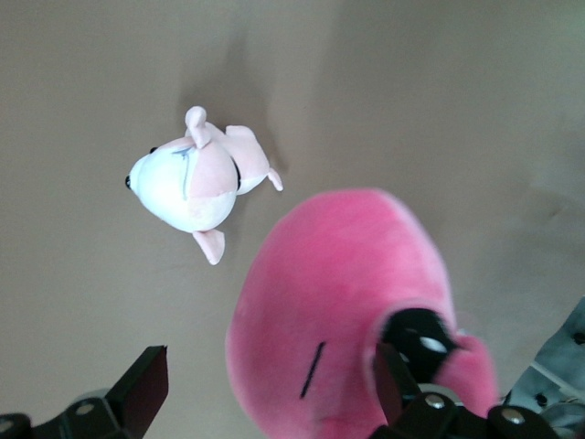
Camera frame vertical offset sign from the tool axis for the toy at <338, 302>	Up.
the toy at <338, 302> lateral offset from jaws	3.0 cm right.
